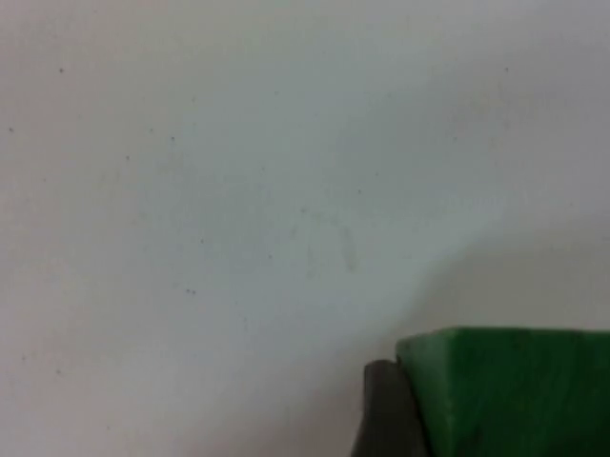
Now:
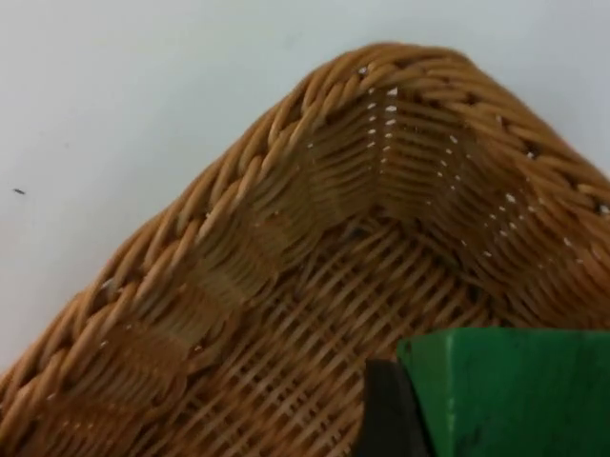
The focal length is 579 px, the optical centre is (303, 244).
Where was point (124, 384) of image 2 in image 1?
out of view
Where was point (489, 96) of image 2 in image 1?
out of view
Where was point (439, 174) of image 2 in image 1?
out of view
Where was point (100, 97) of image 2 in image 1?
out of view
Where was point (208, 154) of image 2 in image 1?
out of view
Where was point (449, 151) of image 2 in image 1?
out of view
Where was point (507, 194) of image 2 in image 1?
out of view
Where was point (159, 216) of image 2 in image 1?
out of view
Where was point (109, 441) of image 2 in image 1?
out of view
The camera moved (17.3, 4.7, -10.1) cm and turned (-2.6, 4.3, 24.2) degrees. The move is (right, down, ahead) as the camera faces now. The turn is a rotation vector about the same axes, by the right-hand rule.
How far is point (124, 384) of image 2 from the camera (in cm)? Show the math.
Match in image 1: out of view, so can't triangulate
Depth by eye: about 18.0 cm
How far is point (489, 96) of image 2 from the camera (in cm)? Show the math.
Match in image 1: out of view, so can't triangulate
Depth by eye: about 16.4 cm
